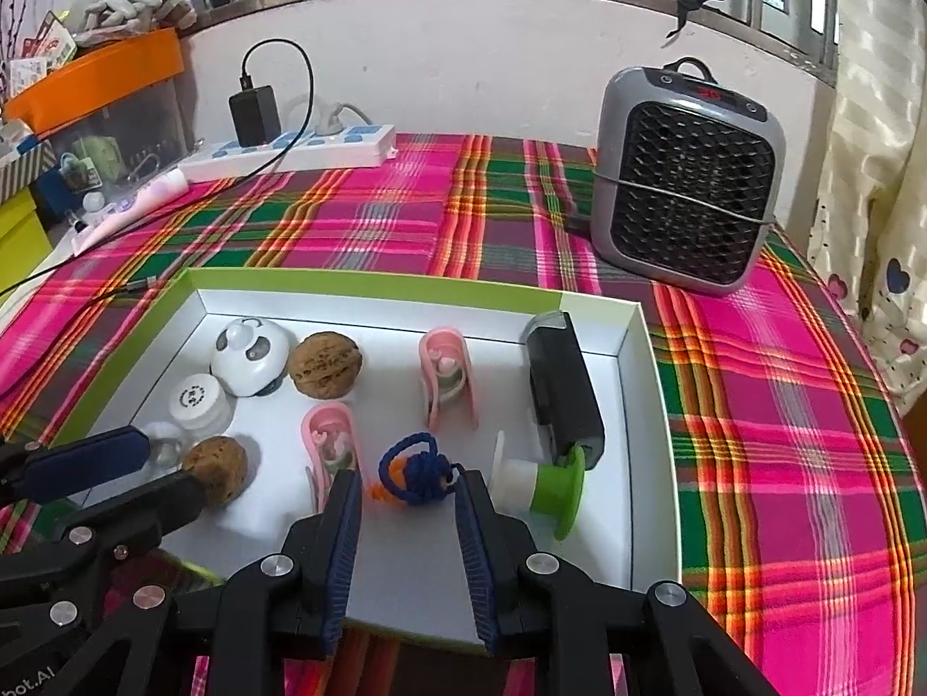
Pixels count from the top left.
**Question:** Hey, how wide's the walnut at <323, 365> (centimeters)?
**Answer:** 3

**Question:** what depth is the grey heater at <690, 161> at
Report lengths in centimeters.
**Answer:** 17

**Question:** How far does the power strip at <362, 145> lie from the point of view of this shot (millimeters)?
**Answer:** 370

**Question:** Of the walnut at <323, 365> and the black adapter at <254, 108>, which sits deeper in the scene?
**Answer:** black adapter

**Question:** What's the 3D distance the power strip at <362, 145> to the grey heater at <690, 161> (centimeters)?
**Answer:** 30

